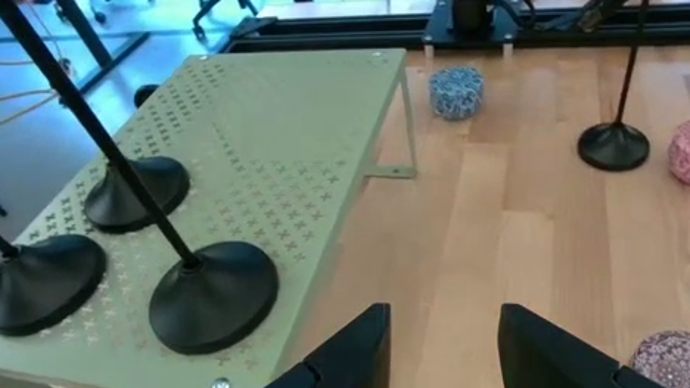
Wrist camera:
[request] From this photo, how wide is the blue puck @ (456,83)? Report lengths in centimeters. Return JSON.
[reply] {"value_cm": 5.7}
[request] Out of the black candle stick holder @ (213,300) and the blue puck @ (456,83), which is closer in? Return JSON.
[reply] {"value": "black candle stick holder"}
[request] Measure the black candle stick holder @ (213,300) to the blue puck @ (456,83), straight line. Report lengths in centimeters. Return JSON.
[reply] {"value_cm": 40.6}
